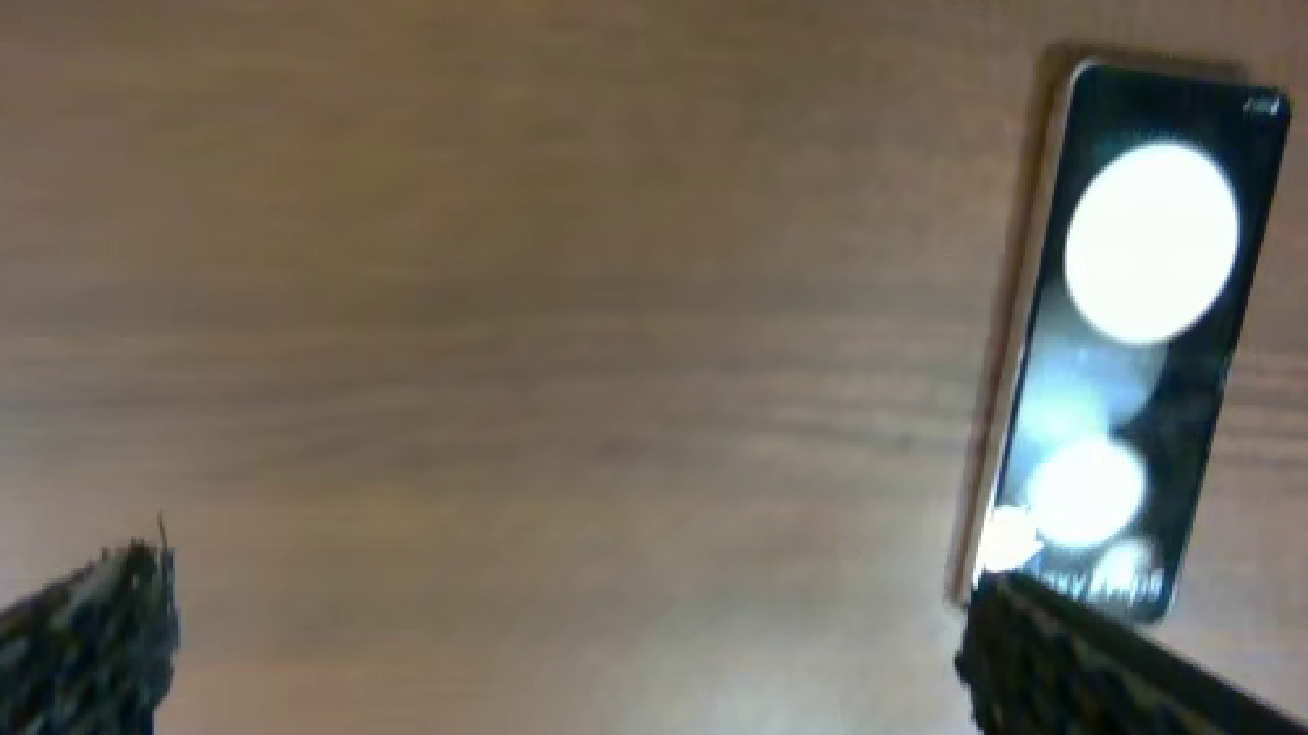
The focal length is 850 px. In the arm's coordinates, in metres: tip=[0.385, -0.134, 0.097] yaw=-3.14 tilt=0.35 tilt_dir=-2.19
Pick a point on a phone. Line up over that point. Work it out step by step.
Phone: pixel (1165, 139)
Going straight down, the gripper lands at: (483, 362)
Error right in the image ~ 0.185 m
Error up in the image ~ 0.058 m
Image right, in the arm's axes = (cos(yaw), sin(yaw)) = (cos(-3.14), sin(-3.14)) = (-1.000, -0.002)
Image up, in the arm's axes = (-sin(yaw), cos(yaw)) = (0.002, -1.000)
Move = error right * image right + error up * image up = 0.185 * (-1.000, -0.002) + 0.058 * (0.002, -1.000) = (-0.185, -0.058) m
New position = tip + move = (0.385, -0.134) + (-0.185, -0.058) = (0.200, -0.192) m
Length of the move = sqrt((-0.185)**2 + (-0.058)**2) = 0.194 m
Lined up to begin with (within 0.02 m)? 0.194 >= 0.02, so no
